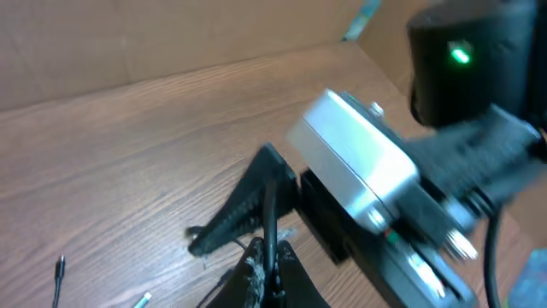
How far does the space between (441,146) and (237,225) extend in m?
0.12

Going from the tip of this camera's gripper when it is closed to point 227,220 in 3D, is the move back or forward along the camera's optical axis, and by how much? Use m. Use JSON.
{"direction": "forward", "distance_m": 0.069}

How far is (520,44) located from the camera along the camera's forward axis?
0.12 meters

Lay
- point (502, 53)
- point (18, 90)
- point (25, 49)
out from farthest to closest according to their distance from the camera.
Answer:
1. point (18, 90)
2. point (25, 49)
3. point (502, 53)

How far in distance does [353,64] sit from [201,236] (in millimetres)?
842

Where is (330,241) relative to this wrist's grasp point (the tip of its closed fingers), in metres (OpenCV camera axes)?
(0.037, 0.023, 0.084)

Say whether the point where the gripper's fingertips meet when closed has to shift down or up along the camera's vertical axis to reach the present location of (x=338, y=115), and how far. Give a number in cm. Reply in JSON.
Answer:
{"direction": "up", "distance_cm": 4.7}

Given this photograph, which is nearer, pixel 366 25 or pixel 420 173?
pixel 420 173

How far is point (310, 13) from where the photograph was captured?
0.72m

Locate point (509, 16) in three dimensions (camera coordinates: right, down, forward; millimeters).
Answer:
(101, -59, 118)

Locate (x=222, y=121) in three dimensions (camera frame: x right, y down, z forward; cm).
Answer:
(-11.4, -7.3, 61.0)

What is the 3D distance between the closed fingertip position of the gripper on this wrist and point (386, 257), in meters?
0.06

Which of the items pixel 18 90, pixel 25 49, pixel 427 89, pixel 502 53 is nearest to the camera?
pixel 502 53

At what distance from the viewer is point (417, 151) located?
0.08m

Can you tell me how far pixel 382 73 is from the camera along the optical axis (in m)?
0.91

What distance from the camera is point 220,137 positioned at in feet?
1.93

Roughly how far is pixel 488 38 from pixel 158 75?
0.61m

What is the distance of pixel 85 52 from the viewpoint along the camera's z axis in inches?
18.77

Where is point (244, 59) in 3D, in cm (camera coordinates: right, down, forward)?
(-7.8, -25.0, 73.0)

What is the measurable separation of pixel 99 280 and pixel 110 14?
415 millimetres

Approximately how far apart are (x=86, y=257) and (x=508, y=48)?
51.9 cm

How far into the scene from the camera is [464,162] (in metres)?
0.08

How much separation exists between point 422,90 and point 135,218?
45.8 centimetres

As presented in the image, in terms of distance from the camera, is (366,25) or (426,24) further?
(366,25)

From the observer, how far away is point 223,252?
47.4cm

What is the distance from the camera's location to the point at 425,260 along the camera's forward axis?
0.12 m

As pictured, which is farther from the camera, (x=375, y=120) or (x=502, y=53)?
(x=502, y=53)
